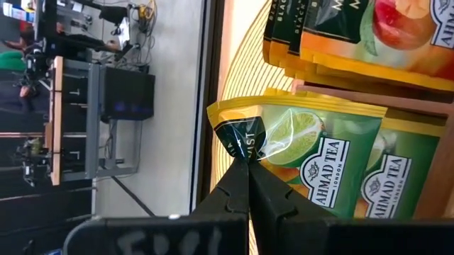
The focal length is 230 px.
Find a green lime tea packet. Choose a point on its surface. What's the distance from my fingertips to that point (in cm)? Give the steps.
Where the fingertips would meet: pixel (250, 169), depth ≈ 11.0 cm
Green lime tea packet: pixel (308, 134), depth ≈ 10.6 cm
Forward = object depth - fingertip depth = 10.6 - 11.0 = -0.4 cm
Right of the fingertips ≈ 2.6 cm
Down from the fingertips ≈ -1.7 cm
Straight-line distance = sqrt(forward^2 + right^2 + down^2) = sqrt((-0.4)^2 + 2.6^2 + (-1.7)^2) = 3.1 cm
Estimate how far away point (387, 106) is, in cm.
10.0
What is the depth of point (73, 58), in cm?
235.4
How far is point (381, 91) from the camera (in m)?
0.105
